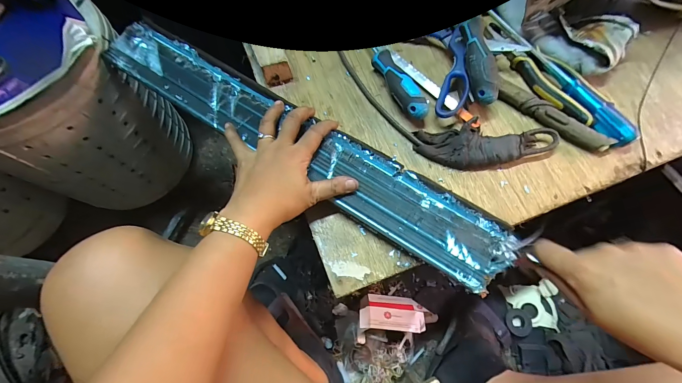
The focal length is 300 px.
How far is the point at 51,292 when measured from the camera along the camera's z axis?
247 millimetres

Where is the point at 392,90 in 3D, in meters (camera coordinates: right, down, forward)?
(0.068, -0.134, 0.396)

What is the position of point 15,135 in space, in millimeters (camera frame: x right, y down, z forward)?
(-417, -72, 384)

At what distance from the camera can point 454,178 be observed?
1.227ft

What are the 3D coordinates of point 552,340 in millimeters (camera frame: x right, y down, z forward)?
(400, 282, 568)

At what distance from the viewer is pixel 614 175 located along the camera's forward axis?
373 mm

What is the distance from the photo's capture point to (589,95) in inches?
15.07

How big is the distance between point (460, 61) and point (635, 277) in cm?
30.0

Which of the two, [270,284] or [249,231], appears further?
[270,284]

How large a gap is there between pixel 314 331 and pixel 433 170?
0.409 metres

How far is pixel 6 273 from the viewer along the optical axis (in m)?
0.341

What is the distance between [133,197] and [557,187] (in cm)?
75.4

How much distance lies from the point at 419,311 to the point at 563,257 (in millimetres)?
370

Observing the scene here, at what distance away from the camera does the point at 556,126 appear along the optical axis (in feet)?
1.252

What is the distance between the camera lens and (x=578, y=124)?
0.372 meters

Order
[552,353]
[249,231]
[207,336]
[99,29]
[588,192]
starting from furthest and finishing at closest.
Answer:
[552,353]
[99,29]
[588,192]
[249,231]
[207,336]

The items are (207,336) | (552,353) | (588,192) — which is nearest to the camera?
(207,336)

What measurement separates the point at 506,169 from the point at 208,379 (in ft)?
1.254

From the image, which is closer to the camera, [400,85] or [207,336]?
[207,336]

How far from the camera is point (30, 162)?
0.432 metres

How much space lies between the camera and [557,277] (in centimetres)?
27.8

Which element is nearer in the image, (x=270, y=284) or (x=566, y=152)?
(x=566, y=152)

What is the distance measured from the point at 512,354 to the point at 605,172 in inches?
16.17
